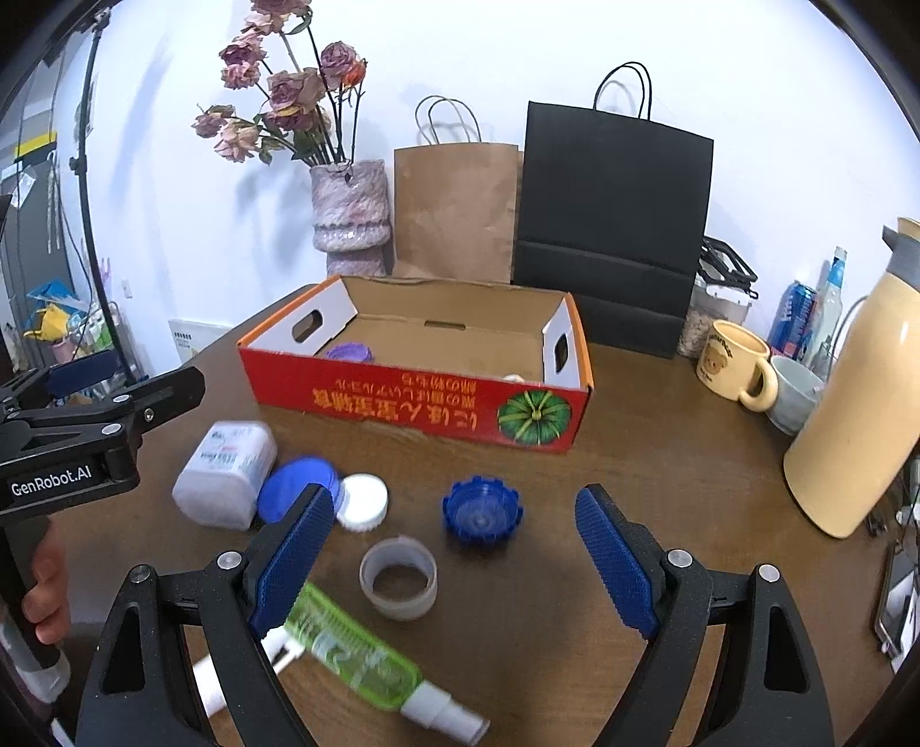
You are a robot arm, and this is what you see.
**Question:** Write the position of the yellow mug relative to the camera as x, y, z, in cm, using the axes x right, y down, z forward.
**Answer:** [34.7, -3.1, 33.8]

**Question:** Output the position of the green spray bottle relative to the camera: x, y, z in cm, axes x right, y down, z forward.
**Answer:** [-5.0, 12.7, 13.0]

